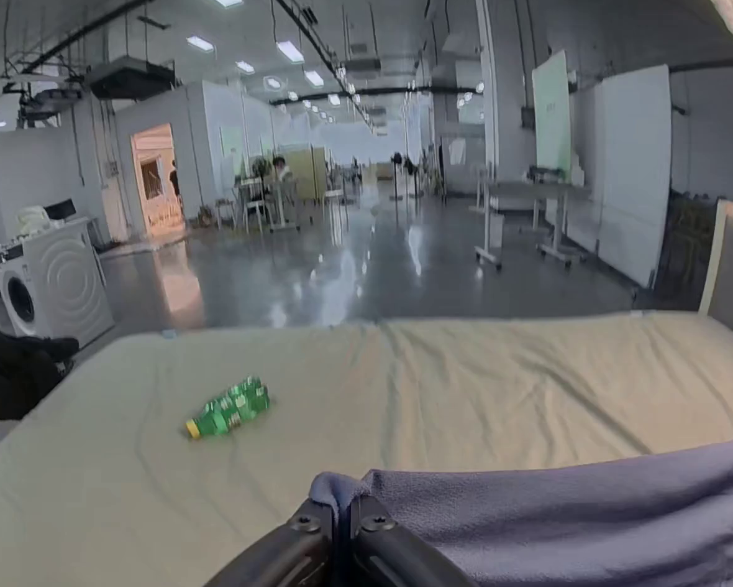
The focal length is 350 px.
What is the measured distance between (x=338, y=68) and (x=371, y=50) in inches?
30.85

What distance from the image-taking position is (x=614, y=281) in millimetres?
2648

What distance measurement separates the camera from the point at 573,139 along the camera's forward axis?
341.6cm

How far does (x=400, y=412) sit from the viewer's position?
584mm

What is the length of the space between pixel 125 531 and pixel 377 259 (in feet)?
10.361

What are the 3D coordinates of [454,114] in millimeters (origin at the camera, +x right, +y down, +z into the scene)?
(1782, -3632, 6503)

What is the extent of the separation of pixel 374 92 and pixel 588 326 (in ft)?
23.042

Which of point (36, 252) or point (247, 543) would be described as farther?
point (36, 252)

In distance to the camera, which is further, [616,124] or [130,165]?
[130,165]

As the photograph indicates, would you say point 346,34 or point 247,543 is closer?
point 247,543

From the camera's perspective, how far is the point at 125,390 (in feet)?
2.198

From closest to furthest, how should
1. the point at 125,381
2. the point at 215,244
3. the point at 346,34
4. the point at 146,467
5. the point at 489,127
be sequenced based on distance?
the point at 146,467
the point at 125,381
the point at 215,244
the point at 489,127
the point at 346,34

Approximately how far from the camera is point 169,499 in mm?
398

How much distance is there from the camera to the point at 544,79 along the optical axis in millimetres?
3414

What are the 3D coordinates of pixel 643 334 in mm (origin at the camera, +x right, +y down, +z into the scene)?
(763, 82, 780)

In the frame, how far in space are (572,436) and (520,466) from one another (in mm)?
122

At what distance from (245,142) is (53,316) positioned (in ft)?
19.882

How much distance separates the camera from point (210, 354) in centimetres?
81.8

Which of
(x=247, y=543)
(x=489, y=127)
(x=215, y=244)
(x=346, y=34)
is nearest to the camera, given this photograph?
(x=247, y=543)

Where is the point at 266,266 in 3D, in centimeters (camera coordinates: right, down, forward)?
(-101.2, -29.1, 352.8)

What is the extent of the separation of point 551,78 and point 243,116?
585.9cm

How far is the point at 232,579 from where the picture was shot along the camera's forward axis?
53 mm

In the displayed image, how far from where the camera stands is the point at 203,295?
9.461 ft
